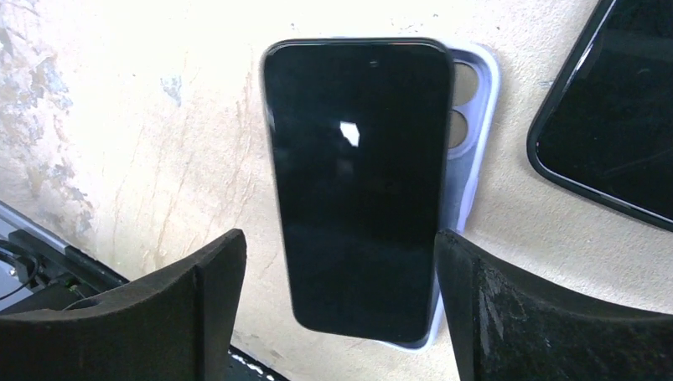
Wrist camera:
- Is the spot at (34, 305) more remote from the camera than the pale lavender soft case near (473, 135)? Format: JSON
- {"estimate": true}
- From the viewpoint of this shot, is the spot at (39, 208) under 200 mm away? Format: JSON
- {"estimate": false}
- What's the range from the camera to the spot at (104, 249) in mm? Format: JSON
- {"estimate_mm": 305}
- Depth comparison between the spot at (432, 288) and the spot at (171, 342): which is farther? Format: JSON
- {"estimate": "spot at (432, 288)"}
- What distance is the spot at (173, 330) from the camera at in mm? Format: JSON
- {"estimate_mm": 86}
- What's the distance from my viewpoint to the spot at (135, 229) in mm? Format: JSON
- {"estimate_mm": 274}
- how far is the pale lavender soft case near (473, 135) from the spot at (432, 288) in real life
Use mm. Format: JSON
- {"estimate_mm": 72}
